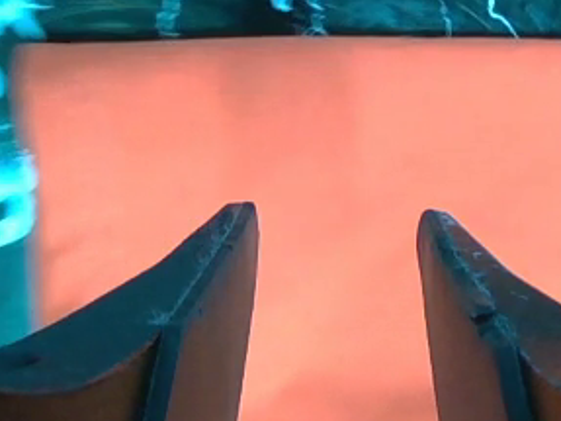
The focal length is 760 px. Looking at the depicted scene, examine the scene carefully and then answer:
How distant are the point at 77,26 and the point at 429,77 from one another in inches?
3.69

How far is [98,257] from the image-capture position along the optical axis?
8.65 inches

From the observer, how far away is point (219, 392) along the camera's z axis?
11.1 centimetres

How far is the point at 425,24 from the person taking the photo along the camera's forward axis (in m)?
0.20

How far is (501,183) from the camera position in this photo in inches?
8.44

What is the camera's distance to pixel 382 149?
0.21 m

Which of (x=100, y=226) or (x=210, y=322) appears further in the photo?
(x=100, y=226)

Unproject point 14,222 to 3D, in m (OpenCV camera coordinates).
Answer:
(-0.072, 0.003, 0.216)

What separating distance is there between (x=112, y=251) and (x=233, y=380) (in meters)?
0.10

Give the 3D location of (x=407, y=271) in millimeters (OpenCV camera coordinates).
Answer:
(37, 17, 223)

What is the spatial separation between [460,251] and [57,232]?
134mm

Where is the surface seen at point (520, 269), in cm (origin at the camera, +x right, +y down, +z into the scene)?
(7.1, 1.7, 22.4)

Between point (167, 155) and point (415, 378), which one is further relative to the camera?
point (415, 378)

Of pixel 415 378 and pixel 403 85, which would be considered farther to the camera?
pixel 415 378

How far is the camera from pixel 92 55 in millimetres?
200

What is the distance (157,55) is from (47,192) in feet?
0.16

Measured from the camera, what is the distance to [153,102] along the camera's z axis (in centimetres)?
20.5

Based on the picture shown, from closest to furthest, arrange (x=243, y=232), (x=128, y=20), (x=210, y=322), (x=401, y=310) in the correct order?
(x=210, y=322) < (x=243, y=232) < (x=128, y=20) < (x=401, y=310)

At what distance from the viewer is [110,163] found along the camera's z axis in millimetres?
211

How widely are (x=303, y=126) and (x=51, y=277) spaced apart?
0.270ft

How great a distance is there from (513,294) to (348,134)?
116mm

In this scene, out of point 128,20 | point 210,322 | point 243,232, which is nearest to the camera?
point 210,322

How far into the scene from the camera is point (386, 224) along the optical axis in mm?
218
